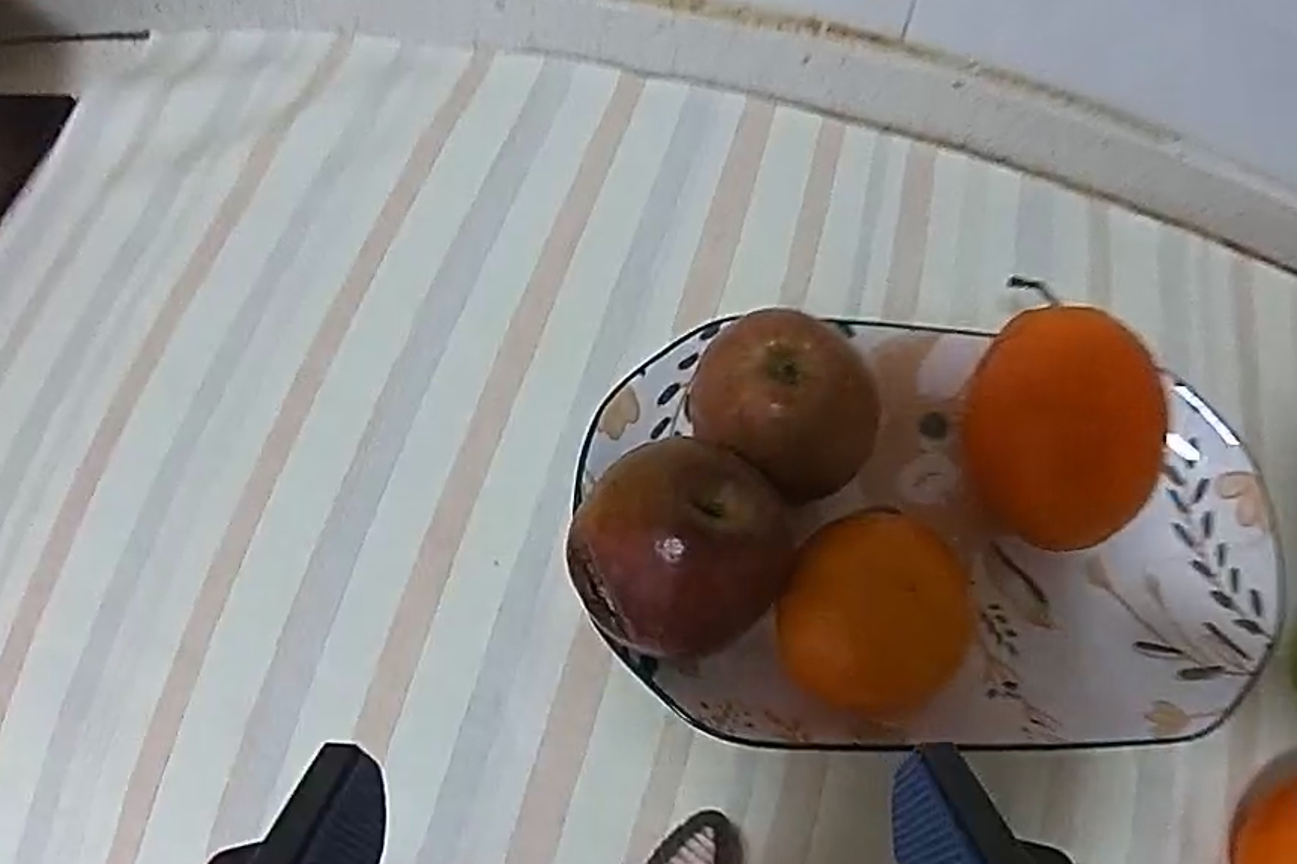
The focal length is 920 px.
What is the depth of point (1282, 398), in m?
0.365
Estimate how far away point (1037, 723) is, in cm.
28.8
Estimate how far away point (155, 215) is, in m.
0.392
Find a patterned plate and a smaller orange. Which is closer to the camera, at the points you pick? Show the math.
Patterned plate: at (1132, 642), depth ≈ 31.3 cm
Smaller orange: at (872, 615), depth ≈ 26.6 cm
Comparison: 26.6 < 31.3
Closer to the camera: smaller orange
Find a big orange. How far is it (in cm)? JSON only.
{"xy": [1064, 418], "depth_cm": 26.9}
